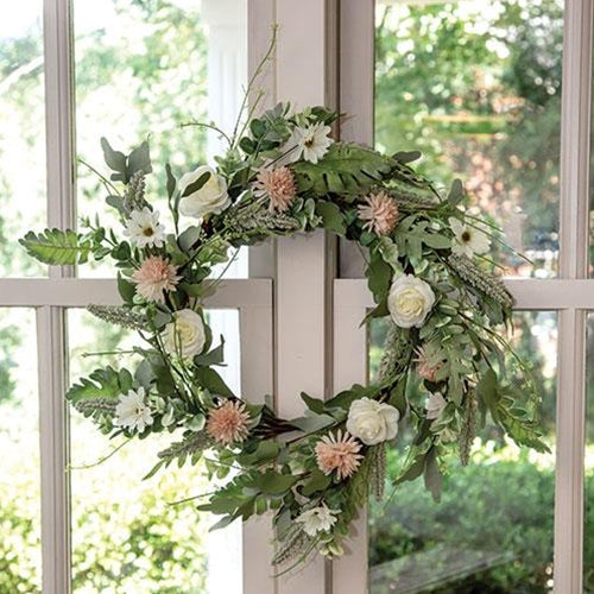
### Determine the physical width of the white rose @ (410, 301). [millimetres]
approximately 57 millimetres

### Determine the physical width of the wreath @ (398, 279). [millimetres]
approximately 621 millimetres

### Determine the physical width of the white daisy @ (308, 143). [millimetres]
approximately 57 millimetres

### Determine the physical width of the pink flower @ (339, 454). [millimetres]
approximately 51 millimetres

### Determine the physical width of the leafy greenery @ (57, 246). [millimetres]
approximately 39 millimetres

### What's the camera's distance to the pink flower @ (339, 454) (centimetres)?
approximately 170.0 centimetres

